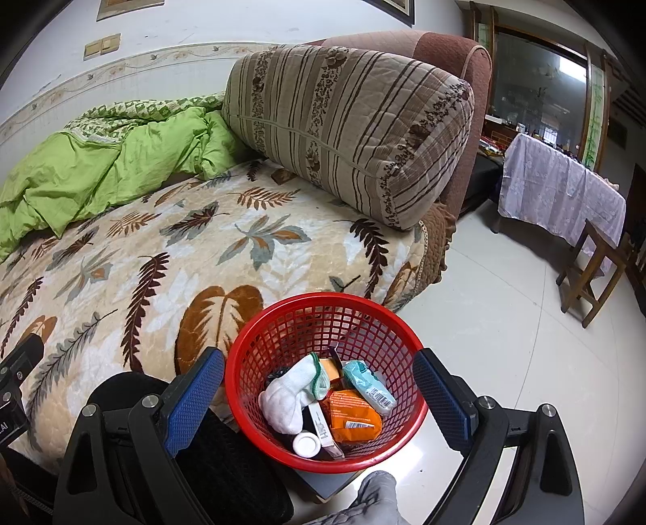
sensor-to-point (173,238) distance: 16.4 in.
depth of point (231,340): 10.8 in.
farther from lens, point (461,404) or point (527,237): Point (527,237).
point (223,126) depth: 26.6 in.
farthest of point (294,152) and point (475,240): Point (475,240).
Euclidean point (475,240)–point (223,126): 58.2 in.
